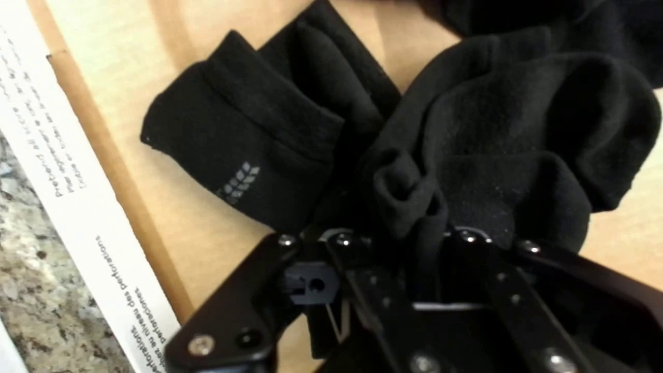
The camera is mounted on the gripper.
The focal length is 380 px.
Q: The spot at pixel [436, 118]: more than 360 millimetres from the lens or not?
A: no
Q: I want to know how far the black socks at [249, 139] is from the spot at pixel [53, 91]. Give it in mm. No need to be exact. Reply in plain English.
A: About 100 millimetres, straight-line.
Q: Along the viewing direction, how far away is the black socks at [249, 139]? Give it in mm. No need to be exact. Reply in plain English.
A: That's 163 millimetres.
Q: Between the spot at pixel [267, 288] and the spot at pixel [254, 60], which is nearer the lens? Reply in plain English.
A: The spot at pixel [267, 288] is closer.
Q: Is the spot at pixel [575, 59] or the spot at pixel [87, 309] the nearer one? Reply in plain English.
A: It looks like the spot at pixel [575, 59] is nearer.
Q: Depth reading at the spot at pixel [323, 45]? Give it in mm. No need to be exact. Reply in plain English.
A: That's 155 millimetres.
